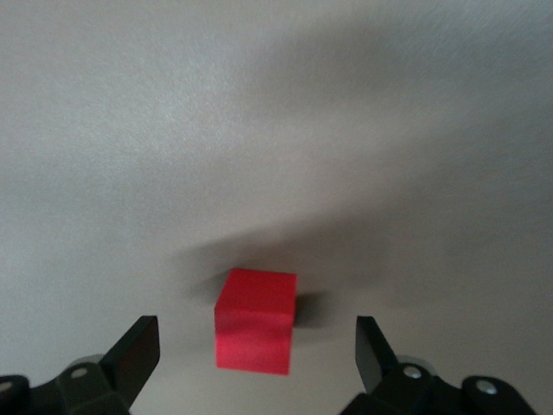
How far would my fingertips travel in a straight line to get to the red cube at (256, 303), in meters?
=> 0.026
